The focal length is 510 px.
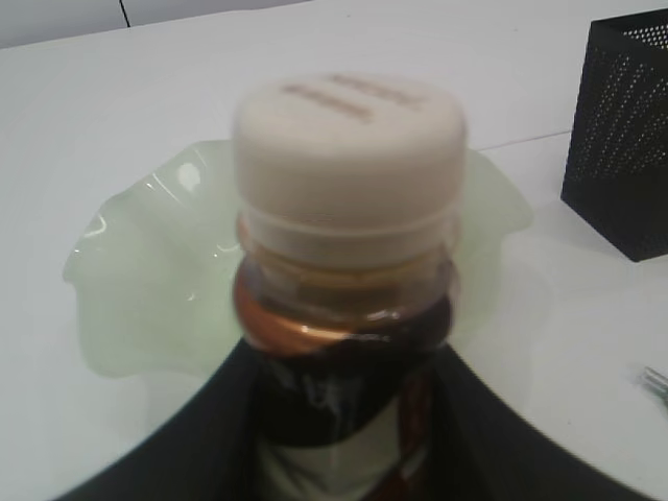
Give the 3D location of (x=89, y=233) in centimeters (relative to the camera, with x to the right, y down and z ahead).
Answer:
(-12.2, 0.0, 25.8)

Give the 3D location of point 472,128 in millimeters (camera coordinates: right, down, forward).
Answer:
(115, -87, 429)

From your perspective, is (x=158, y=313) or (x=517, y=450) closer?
(x=517, y=450)

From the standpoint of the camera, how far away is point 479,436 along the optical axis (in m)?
0.076

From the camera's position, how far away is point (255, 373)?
0.097 m

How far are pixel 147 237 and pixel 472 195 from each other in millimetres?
174

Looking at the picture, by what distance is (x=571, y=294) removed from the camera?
265mm

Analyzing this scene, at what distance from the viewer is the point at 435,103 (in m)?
0.452

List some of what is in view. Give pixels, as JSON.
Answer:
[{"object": "coffee", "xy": [351, 344]}]

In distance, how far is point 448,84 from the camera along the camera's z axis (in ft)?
1.685

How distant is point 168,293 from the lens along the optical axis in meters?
0.267

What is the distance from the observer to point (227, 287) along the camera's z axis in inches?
11.54

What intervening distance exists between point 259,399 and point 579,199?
27.6 cm

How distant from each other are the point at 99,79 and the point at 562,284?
600 mm

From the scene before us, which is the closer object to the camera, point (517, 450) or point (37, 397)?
point (517, 450)

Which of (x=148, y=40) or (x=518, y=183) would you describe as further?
(x=148, y=40)

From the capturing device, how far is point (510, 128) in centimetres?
42.1

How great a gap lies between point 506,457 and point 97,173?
1.443 ft
